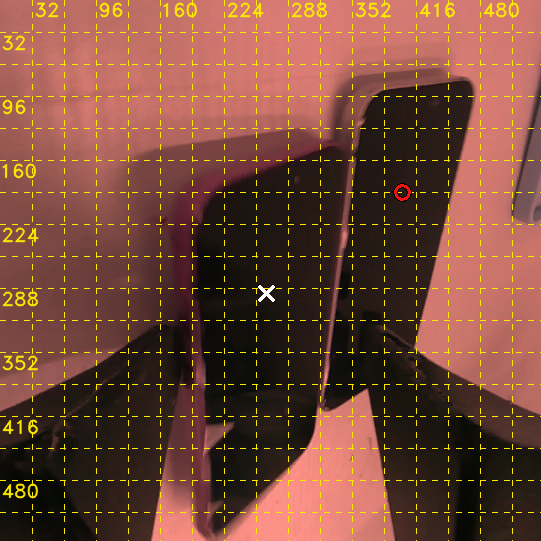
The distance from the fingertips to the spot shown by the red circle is 8cm.
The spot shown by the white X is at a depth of 16cm.
